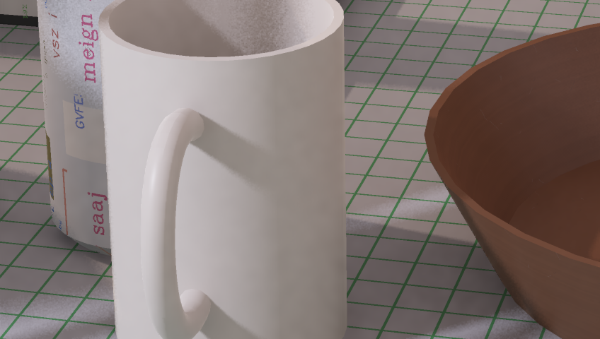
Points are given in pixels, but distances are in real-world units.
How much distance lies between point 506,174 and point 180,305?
0.183 meters

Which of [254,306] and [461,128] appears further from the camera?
[461,128]

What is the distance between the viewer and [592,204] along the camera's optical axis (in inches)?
32.30

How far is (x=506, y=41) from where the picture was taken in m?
0.979

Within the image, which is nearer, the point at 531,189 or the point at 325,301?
the point at 325,301

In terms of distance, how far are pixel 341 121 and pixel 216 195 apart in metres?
0.048

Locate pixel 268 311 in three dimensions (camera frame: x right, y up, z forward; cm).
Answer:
(-1.0, -4.3, 71.1)

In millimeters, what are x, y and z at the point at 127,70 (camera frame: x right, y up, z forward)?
(-50, 29, 689)

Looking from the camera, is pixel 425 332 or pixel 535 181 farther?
pixel 535 181

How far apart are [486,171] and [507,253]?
8.9cm

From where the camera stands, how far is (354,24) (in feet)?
3.283

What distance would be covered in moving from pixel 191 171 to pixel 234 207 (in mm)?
17

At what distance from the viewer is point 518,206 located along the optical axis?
32.28 inches

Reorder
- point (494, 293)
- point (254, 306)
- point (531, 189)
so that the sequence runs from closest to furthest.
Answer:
point (254, 306), point (494, 293), point (531, 189)

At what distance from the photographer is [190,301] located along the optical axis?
70.2cm

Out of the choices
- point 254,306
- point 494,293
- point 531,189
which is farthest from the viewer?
point 531,189

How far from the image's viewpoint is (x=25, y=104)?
925 millimetres

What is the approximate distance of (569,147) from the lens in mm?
849

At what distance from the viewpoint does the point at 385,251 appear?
2.618ft

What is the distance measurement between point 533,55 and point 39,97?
0.205 metres

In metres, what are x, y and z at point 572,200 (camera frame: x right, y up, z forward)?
(0.095, -0.011, 0.823)

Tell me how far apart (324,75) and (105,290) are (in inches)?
4.99

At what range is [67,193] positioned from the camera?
31.20 inches
